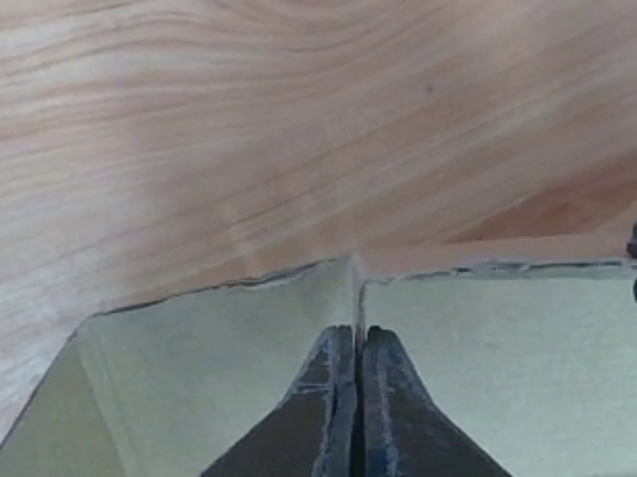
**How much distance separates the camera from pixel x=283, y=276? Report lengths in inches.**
9.3 in

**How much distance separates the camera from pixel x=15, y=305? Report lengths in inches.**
9.0 in

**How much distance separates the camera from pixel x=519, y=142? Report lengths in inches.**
9.6 in

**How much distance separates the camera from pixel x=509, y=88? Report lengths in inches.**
9.6 in

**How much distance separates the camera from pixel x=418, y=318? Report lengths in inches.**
9.1 in

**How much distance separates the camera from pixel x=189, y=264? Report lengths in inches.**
9.2 in

